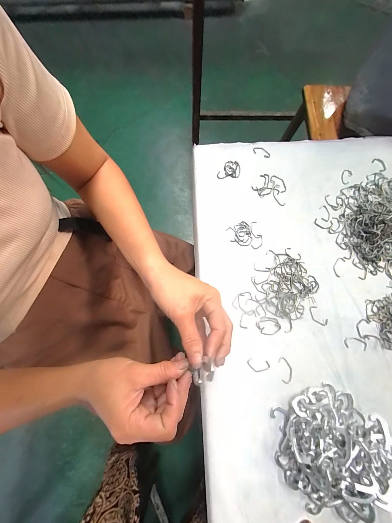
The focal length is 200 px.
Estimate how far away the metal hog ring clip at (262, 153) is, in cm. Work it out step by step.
Edges: (253, 148), (270, 155)
Real span ≈ 4.0 cm
Span in the image = √((270 − 253)² + (155 − 148)²) = 18 px
Depth = focal length × real span ÷ span in the image = 200 × 4.0 ÷ 18 = 44.4 cm
